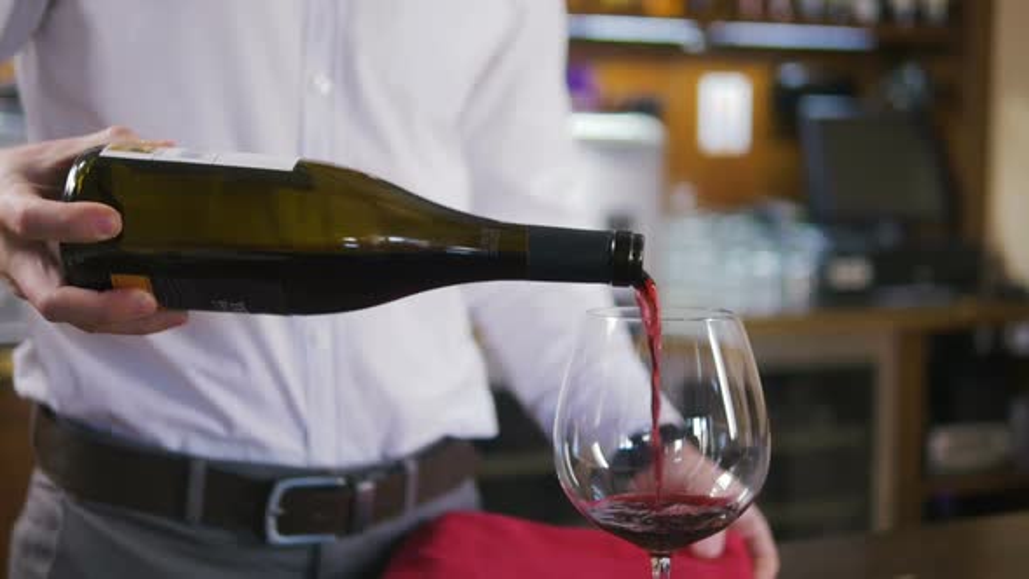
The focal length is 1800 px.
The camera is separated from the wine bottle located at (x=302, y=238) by 102 cm.
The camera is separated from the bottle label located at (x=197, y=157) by 96 cm.
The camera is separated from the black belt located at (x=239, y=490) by 110 cm.
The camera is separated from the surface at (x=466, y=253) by 102 cm.
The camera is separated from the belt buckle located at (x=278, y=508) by 109 cm.
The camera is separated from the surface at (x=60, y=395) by 113 cm.
